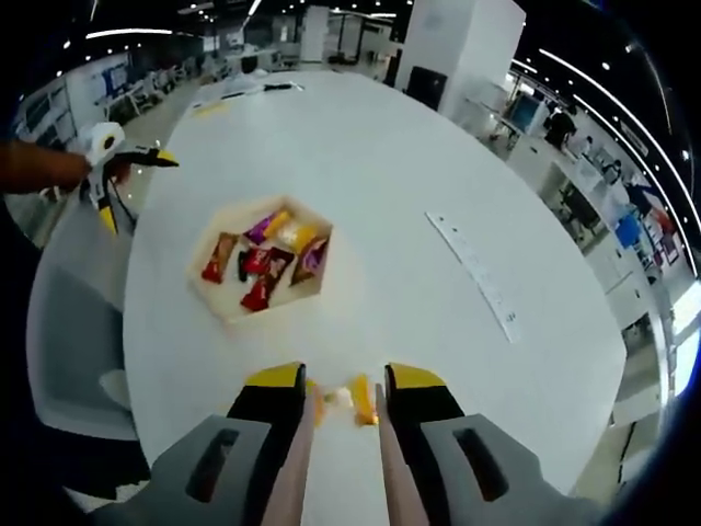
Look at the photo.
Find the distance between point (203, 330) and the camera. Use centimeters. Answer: Roughly 25.5 centimeters.
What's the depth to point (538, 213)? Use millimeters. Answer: Roughly 556 millimeters.
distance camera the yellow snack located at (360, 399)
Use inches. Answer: Roughly 8.8 inches.
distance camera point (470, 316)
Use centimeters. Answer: Roughly 32.0 centimeters.
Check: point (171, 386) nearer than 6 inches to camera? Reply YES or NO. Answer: NO.
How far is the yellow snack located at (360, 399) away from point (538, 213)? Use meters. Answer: Roughly 0.765 meters.
